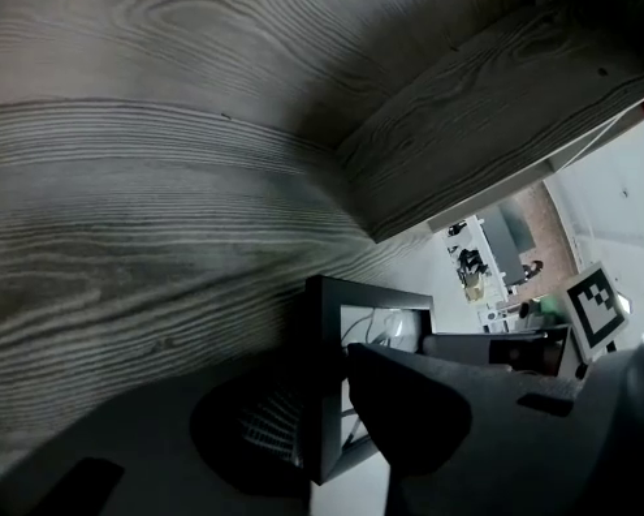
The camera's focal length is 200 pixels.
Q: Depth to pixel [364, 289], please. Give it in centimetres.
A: 11.7cm
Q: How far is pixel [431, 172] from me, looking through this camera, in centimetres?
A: 13.9cm
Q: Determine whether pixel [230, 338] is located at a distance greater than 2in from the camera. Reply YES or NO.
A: YES
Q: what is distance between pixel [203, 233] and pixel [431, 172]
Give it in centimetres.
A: 16.7cm
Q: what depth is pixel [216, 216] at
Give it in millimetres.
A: 97mm
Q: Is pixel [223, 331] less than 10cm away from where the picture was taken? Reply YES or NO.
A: YES
